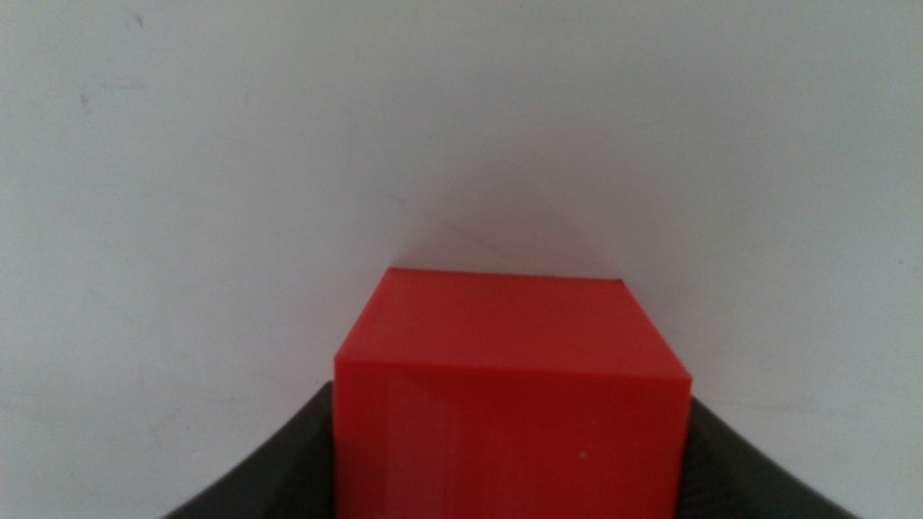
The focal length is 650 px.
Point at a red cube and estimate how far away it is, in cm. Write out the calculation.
Location: (514, 381)
Edge pixels: (335, 393), (690, 393)
Size in pixels = 690 - 335 = 355 px
Actual size ~ 5.2 cm
Distance from the camera = focal length * actual size / size in pixels = 650 * 5.2 / 355 = 9.5 cm
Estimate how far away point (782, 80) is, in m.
0.130
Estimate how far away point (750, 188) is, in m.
0.135
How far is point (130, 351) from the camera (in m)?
0.143
